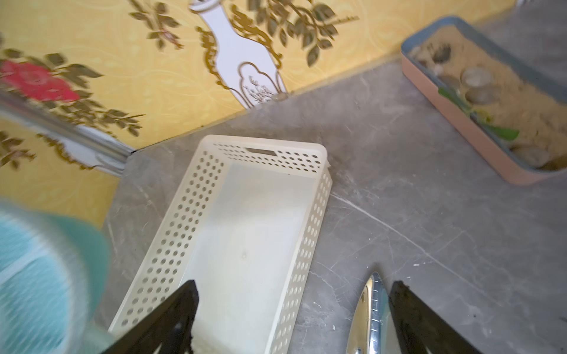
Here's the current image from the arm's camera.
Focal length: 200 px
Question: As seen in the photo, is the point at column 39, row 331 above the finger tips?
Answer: no

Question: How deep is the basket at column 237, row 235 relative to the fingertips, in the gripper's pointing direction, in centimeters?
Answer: 22.0 cm

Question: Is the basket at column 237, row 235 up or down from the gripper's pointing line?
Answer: down

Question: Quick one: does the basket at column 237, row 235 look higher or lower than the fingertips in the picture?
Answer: higher

